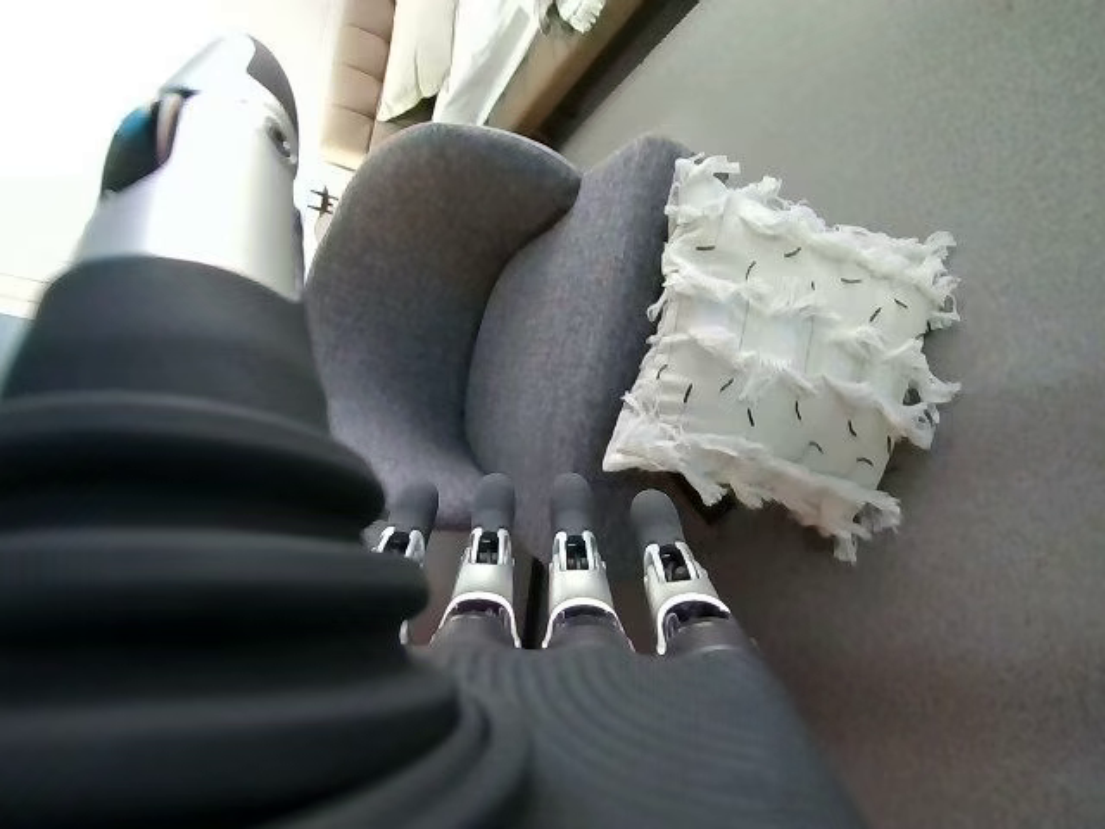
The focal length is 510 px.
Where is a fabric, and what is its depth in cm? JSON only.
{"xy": [784, 361], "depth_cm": 57.3}
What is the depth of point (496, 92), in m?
1.912
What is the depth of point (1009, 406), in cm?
58.5
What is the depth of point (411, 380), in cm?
114.0
